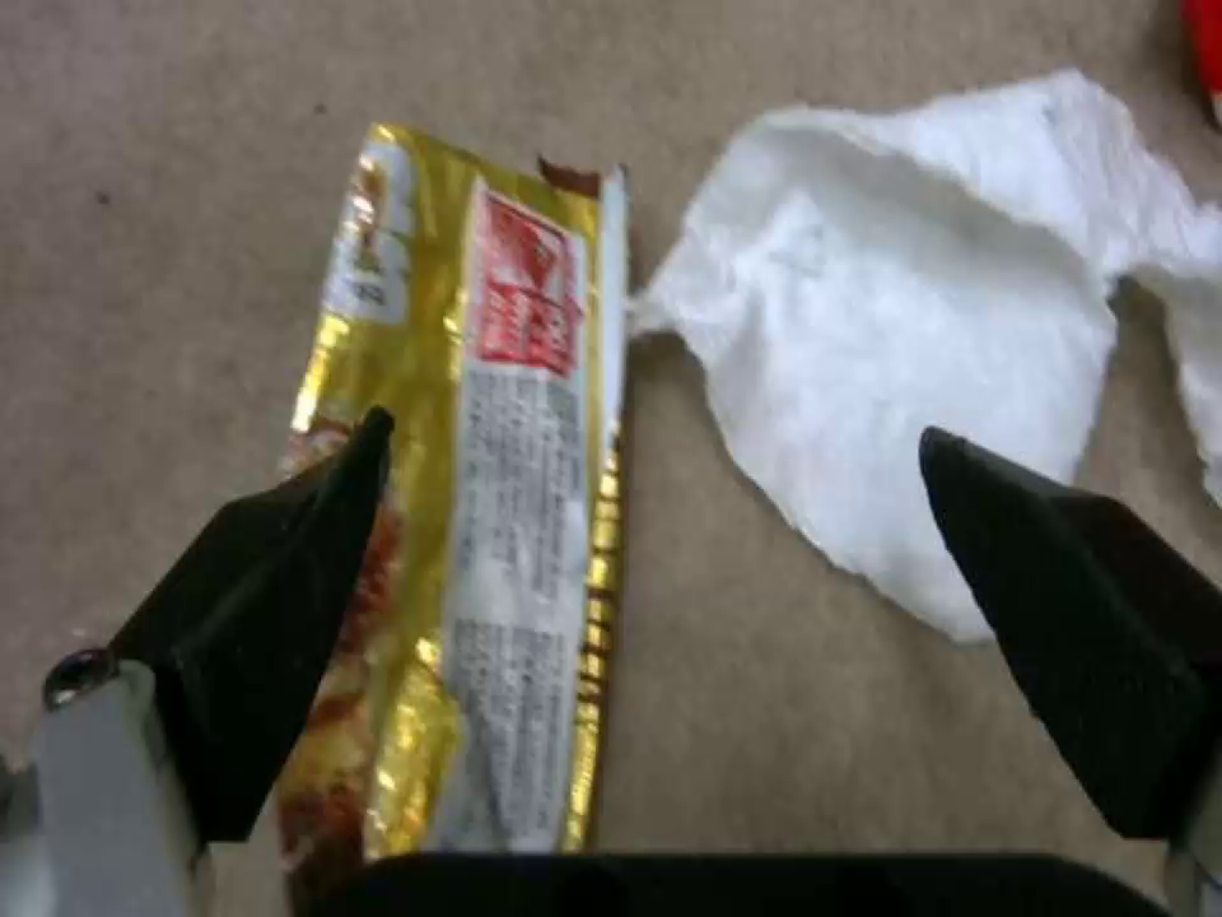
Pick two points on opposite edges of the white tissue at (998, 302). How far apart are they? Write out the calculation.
True size ≈ 12.8 cm
Endpoints: (774, 505), (1159, 157)
Size in pixels = √((1159 - 774)² + (505 - 157)²) = 519 px
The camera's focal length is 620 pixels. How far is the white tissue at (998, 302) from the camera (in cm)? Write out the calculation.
Distance = focal length × true size / size in pixels = 620 × 12.8 / 519 = 15.3 cm
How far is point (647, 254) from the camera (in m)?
0.18
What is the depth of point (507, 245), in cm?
15.5
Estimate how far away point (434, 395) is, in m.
0.14
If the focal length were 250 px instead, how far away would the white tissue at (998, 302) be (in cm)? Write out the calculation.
Distance = focal length × true size / size in pixels = 250 × 12.8 / 519 = 6.2 cm
